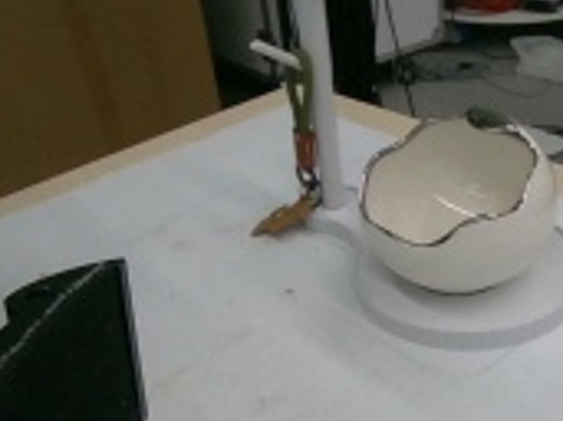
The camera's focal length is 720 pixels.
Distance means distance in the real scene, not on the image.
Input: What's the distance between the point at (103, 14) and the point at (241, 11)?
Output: Approximately 73.9cm.
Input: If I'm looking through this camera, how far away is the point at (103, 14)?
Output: It's roughly 238.6cm from the lens.
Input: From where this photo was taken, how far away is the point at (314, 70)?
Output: Its depth is about 54.7cm.
